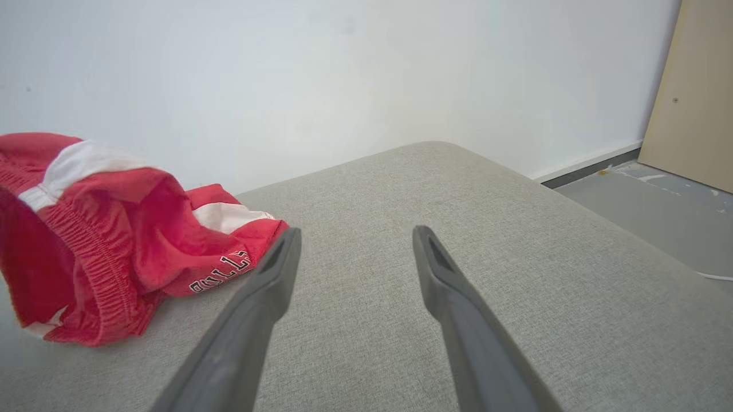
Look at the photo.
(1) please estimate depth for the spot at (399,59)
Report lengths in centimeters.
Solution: The depth is 57.8cm.
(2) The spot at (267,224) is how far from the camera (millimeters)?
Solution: It's roughly 286mm from the lens.
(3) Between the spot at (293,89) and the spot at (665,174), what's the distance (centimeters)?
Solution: approx 109.1cm
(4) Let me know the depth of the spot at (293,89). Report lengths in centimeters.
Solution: The camera is 55.6cm from the spot at (293,89).
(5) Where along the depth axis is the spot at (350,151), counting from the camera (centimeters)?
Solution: I'd say 64.6cm.
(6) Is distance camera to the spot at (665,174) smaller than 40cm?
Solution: Nope.
